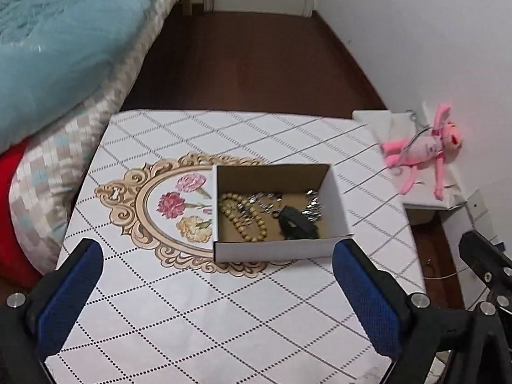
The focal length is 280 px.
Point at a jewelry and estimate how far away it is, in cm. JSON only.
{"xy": [230, 202], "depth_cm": 43.8}
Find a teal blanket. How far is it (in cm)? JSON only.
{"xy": [27, 55], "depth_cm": 44.7}
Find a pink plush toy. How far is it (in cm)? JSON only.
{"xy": [443, 140], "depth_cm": 70.9}
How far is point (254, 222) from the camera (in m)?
0.415
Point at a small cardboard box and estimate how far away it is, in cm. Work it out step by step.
Position in the image: (293, 181)
Edge pixels: (281, 164), (282, 260)
Size in pixels = √((282 − 281)² + (260 − 164)²) = 96 px
Actual size ≈ 13.8 cm
Distance from the camera = focal length × actual size ÷ size in pixels = 280 × 13.8 ÷ 96 = 40.2 cm
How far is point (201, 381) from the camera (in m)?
0.263
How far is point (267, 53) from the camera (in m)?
1.676
